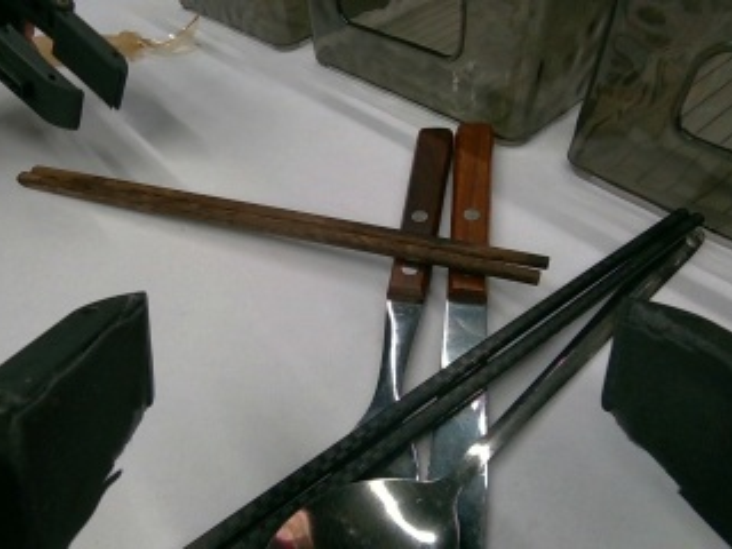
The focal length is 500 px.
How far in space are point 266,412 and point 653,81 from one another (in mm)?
165

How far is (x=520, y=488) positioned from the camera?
0.132 metres

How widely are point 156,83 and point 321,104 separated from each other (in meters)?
0.119

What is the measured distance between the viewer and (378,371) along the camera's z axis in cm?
15.8

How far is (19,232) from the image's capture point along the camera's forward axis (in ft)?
0.718

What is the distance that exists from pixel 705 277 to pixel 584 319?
46mm

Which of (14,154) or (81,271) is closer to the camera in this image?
(81,271)

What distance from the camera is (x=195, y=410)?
5.99 inches

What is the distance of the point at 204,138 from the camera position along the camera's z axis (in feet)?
0.848

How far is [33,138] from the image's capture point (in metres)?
0.275

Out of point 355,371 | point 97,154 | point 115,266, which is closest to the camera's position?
point 355,371

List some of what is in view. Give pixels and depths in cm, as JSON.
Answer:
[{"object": "black chopsticks", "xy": [529, 332], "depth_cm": 16.0}, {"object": "spoon", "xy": [392, 515], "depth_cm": 11.2}]

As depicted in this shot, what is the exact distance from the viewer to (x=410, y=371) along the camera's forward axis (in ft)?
0.516

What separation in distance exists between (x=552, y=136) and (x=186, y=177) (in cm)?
17.3

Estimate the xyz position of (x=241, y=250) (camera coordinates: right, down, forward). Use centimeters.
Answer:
(-5.1, -1.0, 19.9)

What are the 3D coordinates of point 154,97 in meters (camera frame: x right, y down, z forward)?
(-0.130, -0.109, 0.295)

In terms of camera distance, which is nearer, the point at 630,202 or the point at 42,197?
the point at 630,202

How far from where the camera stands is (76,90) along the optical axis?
195 mm
